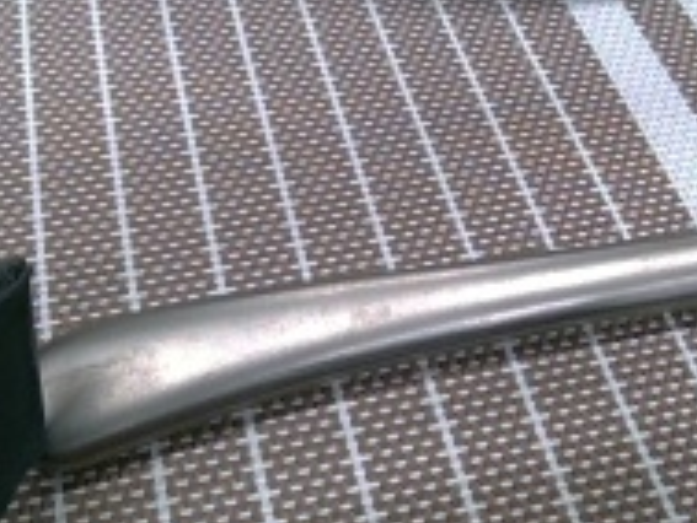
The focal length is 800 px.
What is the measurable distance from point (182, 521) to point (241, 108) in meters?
0.069

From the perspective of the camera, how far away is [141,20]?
14.6 centimetres

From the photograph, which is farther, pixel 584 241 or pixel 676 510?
pixel 584 241

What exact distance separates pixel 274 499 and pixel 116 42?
0.285 ft

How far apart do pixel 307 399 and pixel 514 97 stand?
6.7 cm

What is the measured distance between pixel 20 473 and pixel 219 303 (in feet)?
0.120

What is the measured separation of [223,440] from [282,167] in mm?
46

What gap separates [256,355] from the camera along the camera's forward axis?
0.353 feet

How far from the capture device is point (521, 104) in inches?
5.53

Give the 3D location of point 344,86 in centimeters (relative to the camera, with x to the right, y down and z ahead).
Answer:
(-0.1, -3.1, 14.0)

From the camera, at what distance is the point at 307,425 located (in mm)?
108

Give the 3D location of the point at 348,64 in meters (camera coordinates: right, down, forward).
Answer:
(0.000, -0.035, 0.143)

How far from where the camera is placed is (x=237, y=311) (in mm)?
110

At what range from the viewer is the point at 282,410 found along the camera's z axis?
109 mm

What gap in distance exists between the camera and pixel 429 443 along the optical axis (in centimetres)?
10.8

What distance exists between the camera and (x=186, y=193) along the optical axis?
4.99 inches

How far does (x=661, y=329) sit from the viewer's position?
0.119 metres

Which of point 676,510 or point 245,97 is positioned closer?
point 676,510

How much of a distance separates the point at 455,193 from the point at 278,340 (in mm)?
41

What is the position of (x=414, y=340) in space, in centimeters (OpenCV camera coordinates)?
(0.9, 1.1, 11.2)
